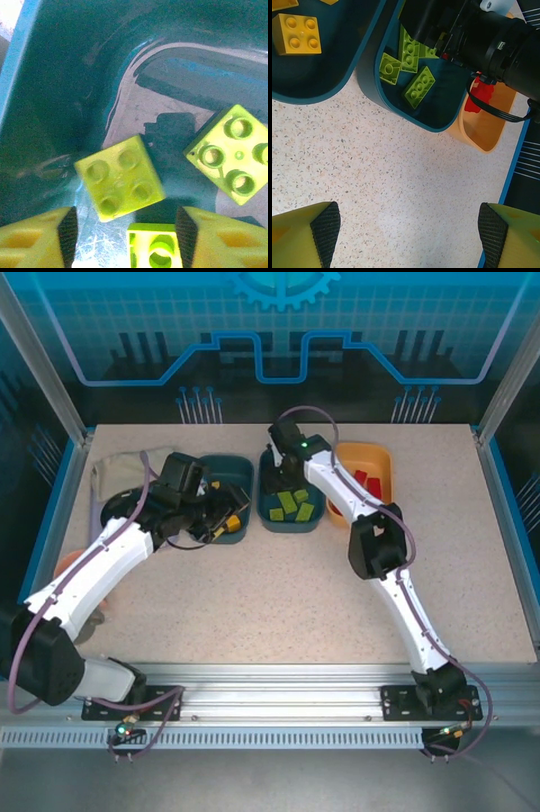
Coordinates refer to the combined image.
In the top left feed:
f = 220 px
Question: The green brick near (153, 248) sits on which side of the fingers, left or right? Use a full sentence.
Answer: With respect to the fingers, the green brick near (153, 248) is located on the right.

